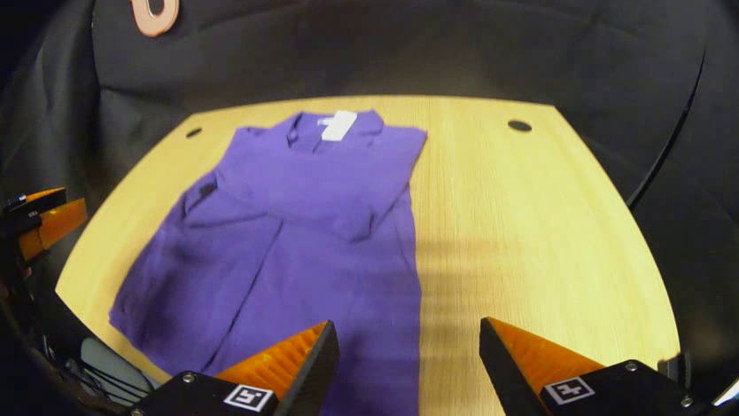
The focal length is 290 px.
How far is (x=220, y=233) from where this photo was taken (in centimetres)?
33.7

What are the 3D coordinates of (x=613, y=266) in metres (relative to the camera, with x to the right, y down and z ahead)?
(0.295, 0.083, 0.245)

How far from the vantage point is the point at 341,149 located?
483mm

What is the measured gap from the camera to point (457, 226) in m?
0.328

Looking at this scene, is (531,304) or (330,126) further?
(330,126)

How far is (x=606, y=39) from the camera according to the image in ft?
1.123

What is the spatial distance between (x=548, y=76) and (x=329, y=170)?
552mm

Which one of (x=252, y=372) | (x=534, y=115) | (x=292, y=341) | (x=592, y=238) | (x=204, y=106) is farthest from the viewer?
(x=204, y=106)

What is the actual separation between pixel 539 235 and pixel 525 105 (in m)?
0.481

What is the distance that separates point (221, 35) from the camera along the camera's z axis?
50.2cm

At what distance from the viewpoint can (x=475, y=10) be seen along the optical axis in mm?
403

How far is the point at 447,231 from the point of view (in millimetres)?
325

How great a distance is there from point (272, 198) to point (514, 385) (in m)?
0.364

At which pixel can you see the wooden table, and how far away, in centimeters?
(539, 234), 30.3 centimeters

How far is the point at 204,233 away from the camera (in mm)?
338

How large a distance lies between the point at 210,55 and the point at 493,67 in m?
0.705

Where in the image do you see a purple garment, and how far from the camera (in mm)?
(299,244), 318 mm

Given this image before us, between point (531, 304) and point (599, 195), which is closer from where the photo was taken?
point (531, 304)

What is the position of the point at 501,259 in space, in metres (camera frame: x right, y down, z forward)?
(0.144, 0.065, 0.285)
